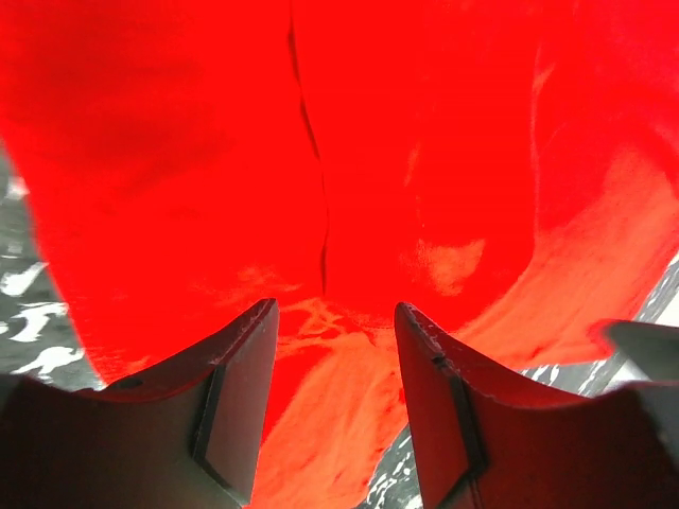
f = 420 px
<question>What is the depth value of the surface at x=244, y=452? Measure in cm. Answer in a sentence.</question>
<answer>The z-distance from the camera to the surface at x=244, y=452 is 10.3 centimeters.</answer>
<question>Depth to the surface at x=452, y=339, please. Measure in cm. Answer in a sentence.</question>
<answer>Seen from the camera, the surface at x=452, y=339 lies at a depth of 10.5 centimeters.</answer>
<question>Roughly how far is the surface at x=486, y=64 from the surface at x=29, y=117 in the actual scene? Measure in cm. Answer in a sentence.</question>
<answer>The surface at x=486, y=64 and the surface at x=29, y=117 sit about 17.2 centimeters from each other.</answer>
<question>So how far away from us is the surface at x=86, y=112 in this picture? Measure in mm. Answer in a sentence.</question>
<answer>The range from the camera to the surface at x=86, y=112 is 115 millimeters.</answer>
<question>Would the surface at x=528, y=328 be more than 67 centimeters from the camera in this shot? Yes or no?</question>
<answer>no</answer>
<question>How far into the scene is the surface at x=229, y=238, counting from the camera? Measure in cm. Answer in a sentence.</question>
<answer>The camera is separated from the surface at x=229, y=238 by 16.2 centimeters.</answer>
